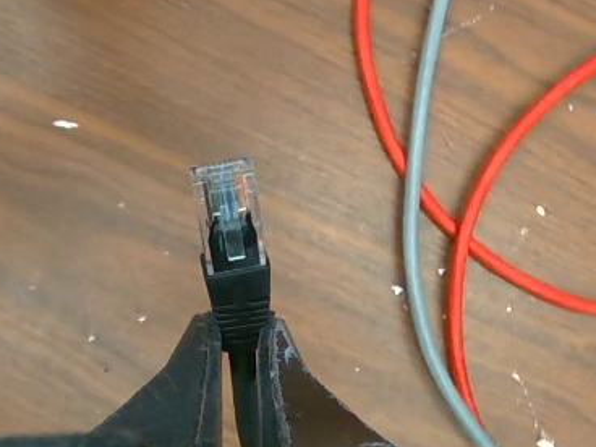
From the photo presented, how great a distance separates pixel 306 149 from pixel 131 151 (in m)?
0.072

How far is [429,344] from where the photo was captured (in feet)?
0.842

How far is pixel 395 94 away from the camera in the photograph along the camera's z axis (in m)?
0.269

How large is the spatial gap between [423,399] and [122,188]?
15.2cm

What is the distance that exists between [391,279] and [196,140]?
9.8 cm

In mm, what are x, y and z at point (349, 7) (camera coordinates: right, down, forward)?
(20, -89, 269)

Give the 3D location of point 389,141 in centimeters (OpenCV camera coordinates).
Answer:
(3.6, -3.3, 26.3)

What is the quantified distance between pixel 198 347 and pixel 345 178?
0.508 feet

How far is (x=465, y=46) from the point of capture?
0.892 feet

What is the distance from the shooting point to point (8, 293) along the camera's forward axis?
0.254 meters

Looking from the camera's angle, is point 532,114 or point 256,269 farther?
point 532,114

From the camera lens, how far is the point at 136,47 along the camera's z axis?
26.2 cm

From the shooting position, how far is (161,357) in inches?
10.13

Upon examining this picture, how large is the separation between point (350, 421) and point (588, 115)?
0.749ft

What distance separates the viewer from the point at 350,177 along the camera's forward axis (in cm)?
26.6

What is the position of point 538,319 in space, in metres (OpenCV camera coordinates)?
(0.099, 0.040, 0.270)

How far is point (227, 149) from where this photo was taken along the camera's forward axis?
0.263m

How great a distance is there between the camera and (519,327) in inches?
10.58

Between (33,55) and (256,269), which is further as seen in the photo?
(33,55)

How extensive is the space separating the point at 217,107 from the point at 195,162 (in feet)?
0.080
